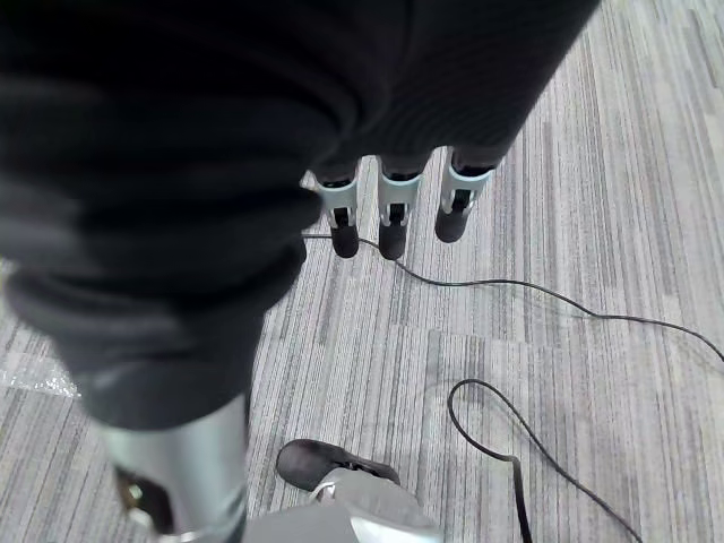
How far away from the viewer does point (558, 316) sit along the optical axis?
0.678m

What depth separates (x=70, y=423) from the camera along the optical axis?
601mm

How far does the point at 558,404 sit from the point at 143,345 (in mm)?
712

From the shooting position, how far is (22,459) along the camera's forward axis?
57.7cm

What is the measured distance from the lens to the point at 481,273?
2.321 feet

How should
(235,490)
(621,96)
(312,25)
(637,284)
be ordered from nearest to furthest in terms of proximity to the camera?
1. (312,25)
2. (235,490)
3. (637,284)
4. (621,96)

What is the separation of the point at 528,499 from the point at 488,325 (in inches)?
11.45

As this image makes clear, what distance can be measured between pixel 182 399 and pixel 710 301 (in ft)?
3.245

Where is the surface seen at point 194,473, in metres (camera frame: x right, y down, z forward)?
(-0.044, 0.054, 0.103)

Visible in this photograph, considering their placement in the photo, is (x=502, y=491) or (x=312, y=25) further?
(x=502, y=491)

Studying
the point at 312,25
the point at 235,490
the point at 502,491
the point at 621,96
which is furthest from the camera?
the point at 621,96

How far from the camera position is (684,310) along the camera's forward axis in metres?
0.685

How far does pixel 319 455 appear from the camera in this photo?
54.5cm

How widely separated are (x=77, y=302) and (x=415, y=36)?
0.082 metres

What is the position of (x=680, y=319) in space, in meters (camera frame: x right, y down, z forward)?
(0.638, 0.059, 0.672)

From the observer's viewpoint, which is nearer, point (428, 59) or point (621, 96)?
point (428, 59)

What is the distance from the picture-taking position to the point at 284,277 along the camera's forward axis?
8.9cm

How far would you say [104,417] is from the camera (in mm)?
79

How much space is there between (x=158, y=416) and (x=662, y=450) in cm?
80.7

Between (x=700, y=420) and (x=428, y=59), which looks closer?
(x=428, y=59)

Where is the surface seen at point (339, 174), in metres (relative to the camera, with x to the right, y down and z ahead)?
(-0.002, -0.041, 0.127)

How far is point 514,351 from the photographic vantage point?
653 mm
